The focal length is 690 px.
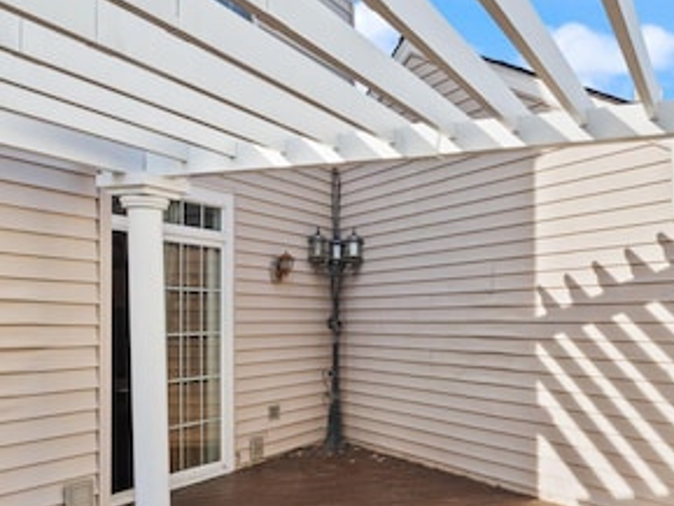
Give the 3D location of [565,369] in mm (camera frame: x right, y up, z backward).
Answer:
(1535, -781, -4395)

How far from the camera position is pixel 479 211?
5.19 m

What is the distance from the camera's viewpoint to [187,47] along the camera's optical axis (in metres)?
2.72

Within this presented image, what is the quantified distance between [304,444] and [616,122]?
15.1 ft

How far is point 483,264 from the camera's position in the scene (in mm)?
5128

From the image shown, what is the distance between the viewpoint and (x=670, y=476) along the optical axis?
364cm

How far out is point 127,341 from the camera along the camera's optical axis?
16.1 ft

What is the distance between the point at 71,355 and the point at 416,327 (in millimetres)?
2671

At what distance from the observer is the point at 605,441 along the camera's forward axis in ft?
13.3

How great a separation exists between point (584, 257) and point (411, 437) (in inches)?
92.8

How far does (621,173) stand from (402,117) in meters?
1.73

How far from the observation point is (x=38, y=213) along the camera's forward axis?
408cm

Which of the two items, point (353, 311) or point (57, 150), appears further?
point (353, 311)

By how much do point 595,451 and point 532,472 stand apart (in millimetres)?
616

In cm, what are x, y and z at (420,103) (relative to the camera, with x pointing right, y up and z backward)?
(35, 59, -278)

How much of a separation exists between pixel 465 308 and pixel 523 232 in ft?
2.76

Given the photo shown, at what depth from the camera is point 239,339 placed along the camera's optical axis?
5913 millimetres

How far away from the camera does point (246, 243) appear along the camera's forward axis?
6053 millimetres

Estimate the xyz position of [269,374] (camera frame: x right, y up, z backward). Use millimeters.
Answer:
(-537, -1060, -6169)

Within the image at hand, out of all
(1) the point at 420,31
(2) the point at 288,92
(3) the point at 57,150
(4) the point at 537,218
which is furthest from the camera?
(4) the point at 537,218

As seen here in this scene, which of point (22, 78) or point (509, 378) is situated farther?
point (509, 378)

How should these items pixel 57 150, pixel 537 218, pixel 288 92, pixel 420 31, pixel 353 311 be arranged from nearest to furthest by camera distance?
1. pixel 420 31
2. pixel 288 92
3. pixel 57 150
4. pixel 537 218
5. pixel 353 311

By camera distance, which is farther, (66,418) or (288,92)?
(66,418)
